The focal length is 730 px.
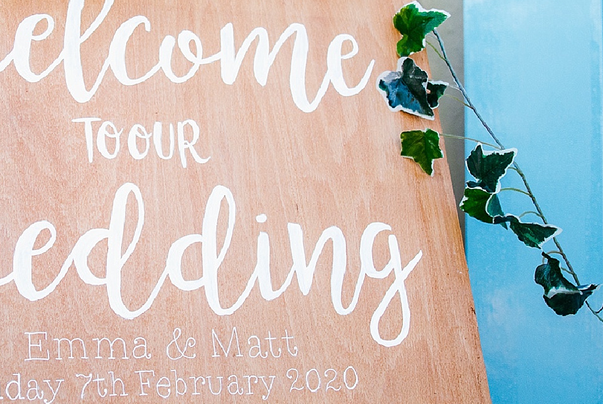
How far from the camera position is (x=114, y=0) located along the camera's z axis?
80cm

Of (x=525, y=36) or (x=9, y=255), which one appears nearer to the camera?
(x=9, y=255)

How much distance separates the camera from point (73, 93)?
2.49 ft

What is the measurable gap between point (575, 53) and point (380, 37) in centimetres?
48

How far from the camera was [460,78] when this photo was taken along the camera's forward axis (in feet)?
4.43

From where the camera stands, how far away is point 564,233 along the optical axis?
4.13ft

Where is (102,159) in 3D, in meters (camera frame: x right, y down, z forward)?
(-0.21, -0.05, 0.76)

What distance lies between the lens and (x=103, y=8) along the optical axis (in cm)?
79

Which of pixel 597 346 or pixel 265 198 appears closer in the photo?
pixel 265 198

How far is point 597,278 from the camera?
1.25 meters

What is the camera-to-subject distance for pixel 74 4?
0.78m

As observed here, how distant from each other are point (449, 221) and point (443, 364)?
165 mm

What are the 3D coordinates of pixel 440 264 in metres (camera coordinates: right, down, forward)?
(0.15, 0.07, 0.88)

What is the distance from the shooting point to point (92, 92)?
0.77 metres

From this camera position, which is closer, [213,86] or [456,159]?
[213,86]

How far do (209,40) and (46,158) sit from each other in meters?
0.23

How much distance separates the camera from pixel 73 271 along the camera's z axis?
723mm

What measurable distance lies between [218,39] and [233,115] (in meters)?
0.09

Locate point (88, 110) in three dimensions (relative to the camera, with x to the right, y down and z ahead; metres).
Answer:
(-0.23, -0.10, 0.76)

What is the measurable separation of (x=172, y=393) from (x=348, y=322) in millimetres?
210

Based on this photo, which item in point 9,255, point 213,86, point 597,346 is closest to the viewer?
point 9,255

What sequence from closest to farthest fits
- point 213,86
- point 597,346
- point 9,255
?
point 9,255
point 213,86
point 597,346

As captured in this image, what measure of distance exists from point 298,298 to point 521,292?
1.93 feet
